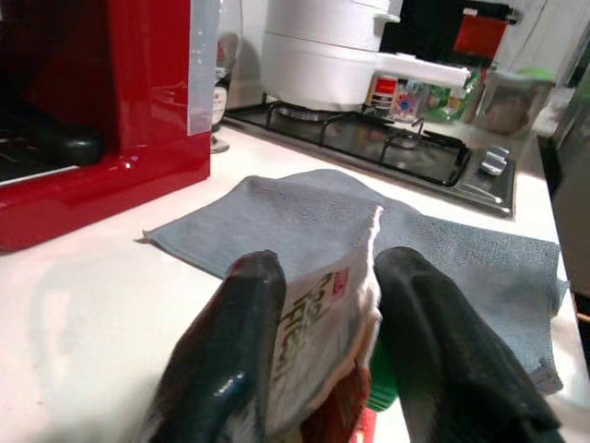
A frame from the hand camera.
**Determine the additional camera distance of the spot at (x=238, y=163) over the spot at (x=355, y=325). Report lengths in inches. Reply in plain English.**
With the spot at (x=355, y=325) set to zero depth, the spot at (x=238, y=163) sits at 13.8 inches.

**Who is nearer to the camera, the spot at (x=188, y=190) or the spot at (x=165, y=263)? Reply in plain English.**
Comparing how far the spot at (x=188, y=190) and the spot at (x=165, y=263) are from the camera, the nearer is the spot at (x=165, y=263).

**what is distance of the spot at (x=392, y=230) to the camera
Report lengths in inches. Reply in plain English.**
From the viewpoint of this photo, the spot at (x=392, y=230) is 12.2 inches away.

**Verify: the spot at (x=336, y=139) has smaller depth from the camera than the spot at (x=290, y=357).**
no

